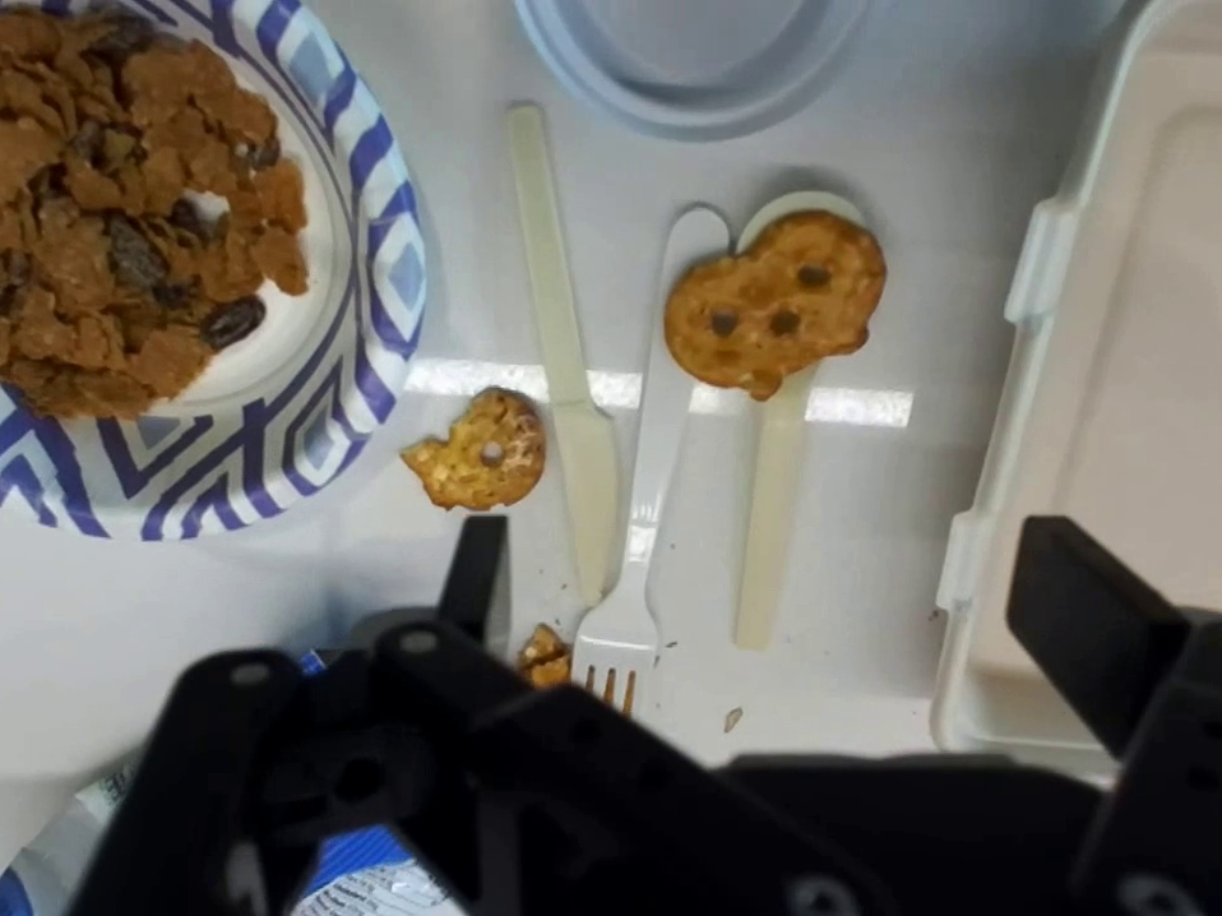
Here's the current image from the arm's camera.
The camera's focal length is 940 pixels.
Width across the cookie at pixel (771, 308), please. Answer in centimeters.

approx. 3.6 centimeters

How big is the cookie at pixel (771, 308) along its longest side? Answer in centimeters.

approx. 6.1 centimeters

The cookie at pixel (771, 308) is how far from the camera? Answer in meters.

approx. 0.256 meters

